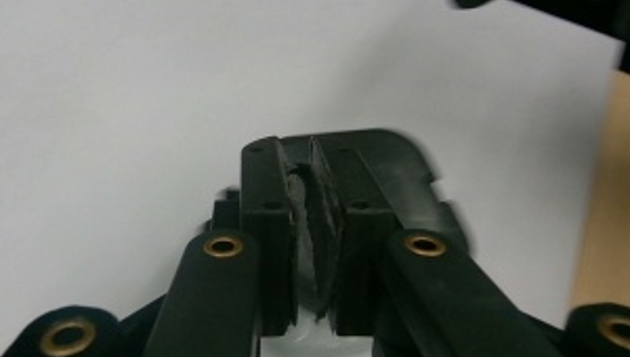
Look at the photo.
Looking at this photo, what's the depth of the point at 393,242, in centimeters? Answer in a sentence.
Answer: Looking through the camera, the point at 393,242 is about 7.8 centimeters away.
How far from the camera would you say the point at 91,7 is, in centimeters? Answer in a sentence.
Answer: Along the camera's viewing axis, the point at 91,7 is 35.4 centimeters out.
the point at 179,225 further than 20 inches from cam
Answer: no
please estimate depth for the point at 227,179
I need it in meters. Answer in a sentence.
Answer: Looking through the camera, the point at 227,179 is about 0.280 meters away.
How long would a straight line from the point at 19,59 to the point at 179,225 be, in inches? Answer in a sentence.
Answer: The point at 179,225 lies at a distance from the point at 19,59 of about 7.1 inches.
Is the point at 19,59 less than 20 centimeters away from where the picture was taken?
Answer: no
